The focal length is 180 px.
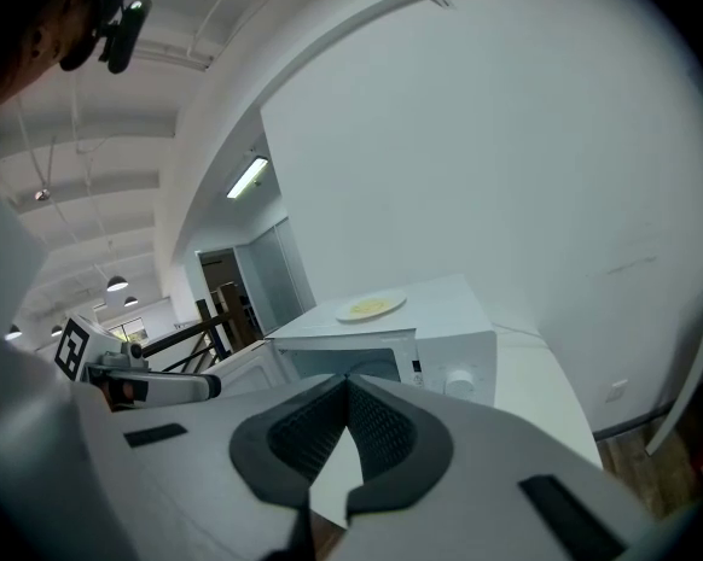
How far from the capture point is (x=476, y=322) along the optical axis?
0.197 metres

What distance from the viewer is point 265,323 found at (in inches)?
177.54

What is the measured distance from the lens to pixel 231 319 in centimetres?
154.9

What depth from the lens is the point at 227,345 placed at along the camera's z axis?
2.808m

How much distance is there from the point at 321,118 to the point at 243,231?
4319 mm

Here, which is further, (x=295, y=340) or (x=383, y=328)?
(x=295, y=340)

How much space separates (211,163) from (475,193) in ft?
5.418

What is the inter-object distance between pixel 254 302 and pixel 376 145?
470.9 centimetres

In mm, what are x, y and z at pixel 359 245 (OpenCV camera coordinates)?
(30, -133, 688)

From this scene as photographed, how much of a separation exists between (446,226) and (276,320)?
4880 mm

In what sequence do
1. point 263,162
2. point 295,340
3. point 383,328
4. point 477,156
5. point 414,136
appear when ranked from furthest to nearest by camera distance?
point 263,162
point 414,136
point 477,156
point 295,340
point 383,328

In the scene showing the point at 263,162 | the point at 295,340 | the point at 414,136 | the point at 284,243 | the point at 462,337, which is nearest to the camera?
the point at 462,337

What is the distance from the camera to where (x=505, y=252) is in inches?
17.68

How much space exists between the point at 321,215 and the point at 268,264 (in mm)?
3871

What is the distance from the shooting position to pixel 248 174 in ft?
8.124

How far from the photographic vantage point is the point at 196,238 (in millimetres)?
3203

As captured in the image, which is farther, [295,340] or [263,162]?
[263,162]

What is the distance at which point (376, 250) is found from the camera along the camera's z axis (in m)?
0.658

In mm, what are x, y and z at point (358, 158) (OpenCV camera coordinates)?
(25, -442, 596)

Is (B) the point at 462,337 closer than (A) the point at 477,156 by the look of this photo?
Yes

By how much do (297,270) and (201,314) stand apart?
1986 mm

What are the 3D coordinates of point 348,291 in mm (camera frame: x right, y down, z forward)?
(-13, 46, 768)

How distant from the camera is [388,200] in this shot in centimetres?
58.9
